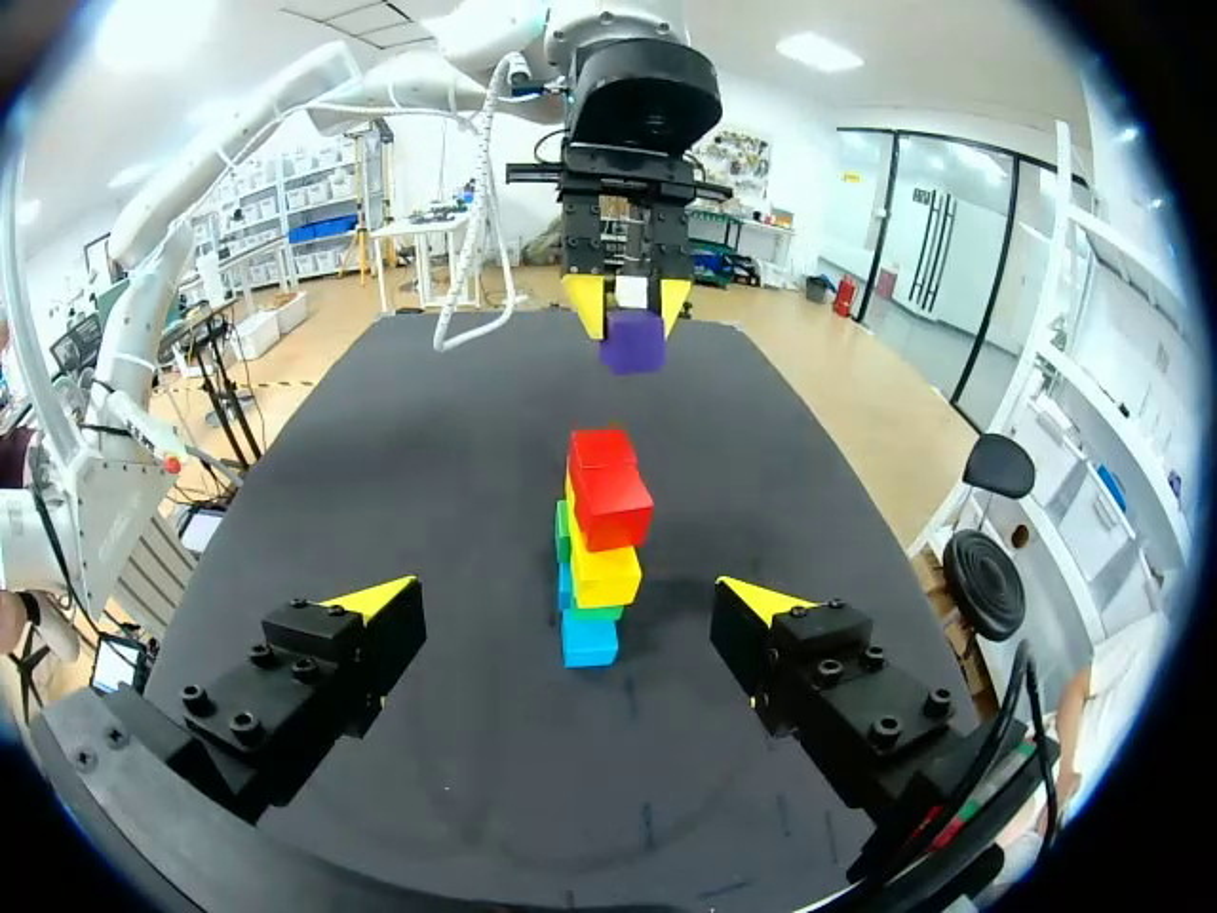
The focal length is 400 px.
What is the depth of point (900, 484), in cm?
152.0
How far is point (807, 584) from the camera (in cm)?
27.9
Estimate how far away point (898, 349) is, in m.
3.04
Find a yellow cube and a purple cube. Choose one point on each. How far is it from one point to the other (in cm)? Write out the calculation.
Yellow cube: pixel (605, 575), depth: about 19.2 cm
Purple cube: pixel (632, 347), depth: about 21.3 cm
Offset across the image: about 11.8 cm
Depth offset = 21.3 - 19.2 = 2.1 cm
Distance = sqrt(offset across the image^2 + depth offset^2) = sqrt(11.8^2 + 2.1^2) = 12.0 cm
